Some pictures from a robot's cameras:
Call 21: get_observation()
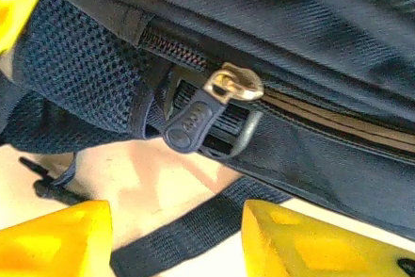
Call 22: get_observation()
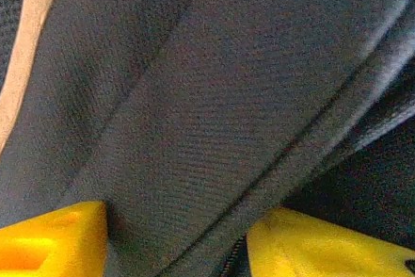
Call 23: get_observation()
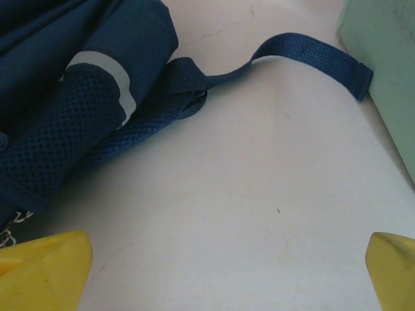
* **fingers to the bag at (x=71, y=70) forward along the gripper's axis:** 84 millimeters
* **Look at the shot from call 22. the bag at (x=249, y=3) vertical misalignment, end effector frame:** 56 millimeters up
